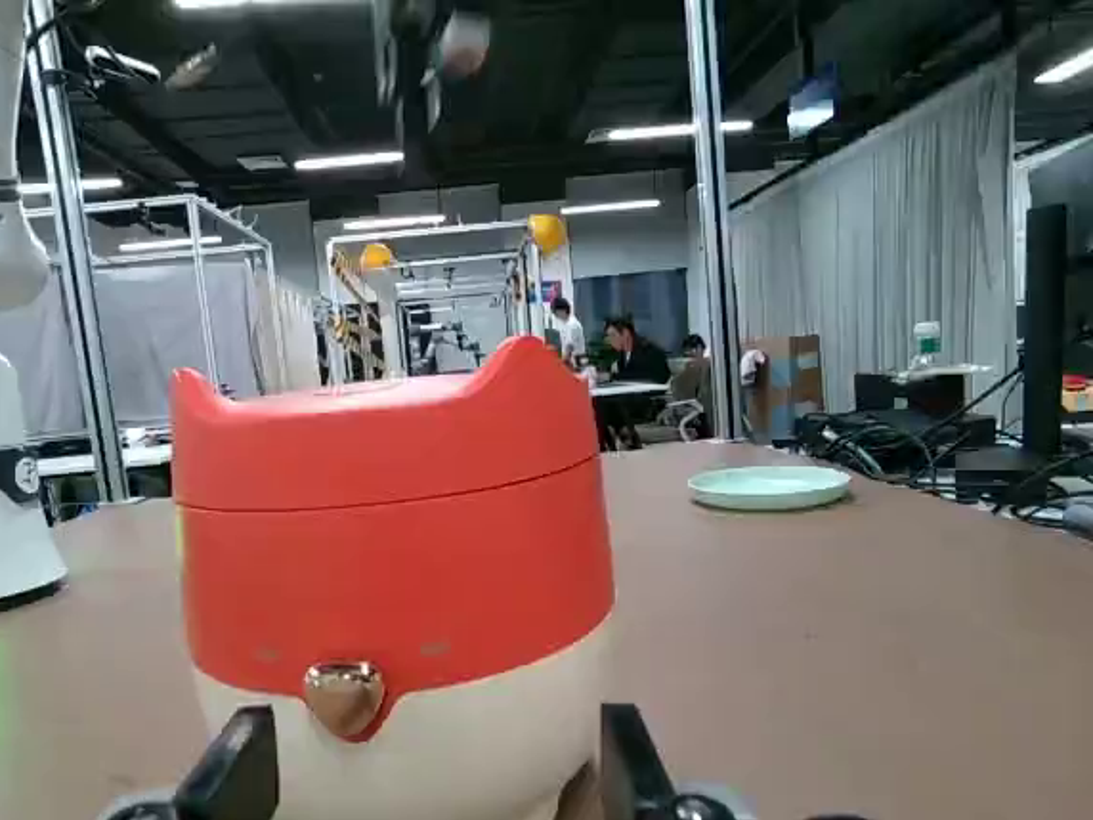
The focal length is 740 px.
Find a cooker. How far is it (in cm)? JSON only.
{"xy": [446, 595], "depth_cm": 23.9}
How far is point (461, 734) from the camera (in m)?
0.248
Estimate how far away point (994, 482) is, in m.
0.814
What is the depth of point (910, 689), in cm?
38.7
